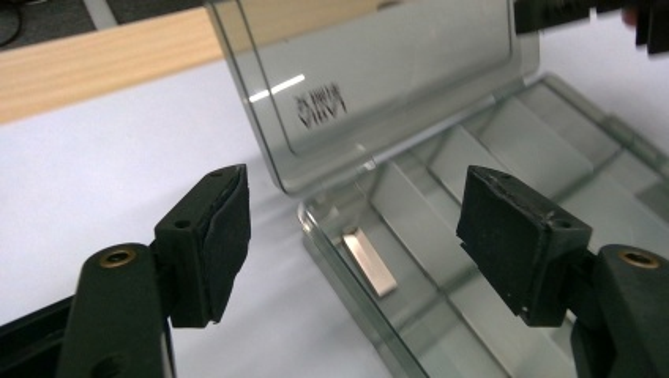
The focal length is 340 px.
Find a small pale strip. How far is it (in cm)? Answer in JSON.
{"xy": [368, 263], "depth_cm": 17.6}
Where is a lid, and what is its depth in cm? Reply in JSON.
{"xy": [371, 87], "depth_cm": 17.3}
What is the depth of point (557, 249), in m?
0.07
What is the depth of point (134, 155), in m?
0.20
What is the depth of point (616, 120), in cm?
20.8
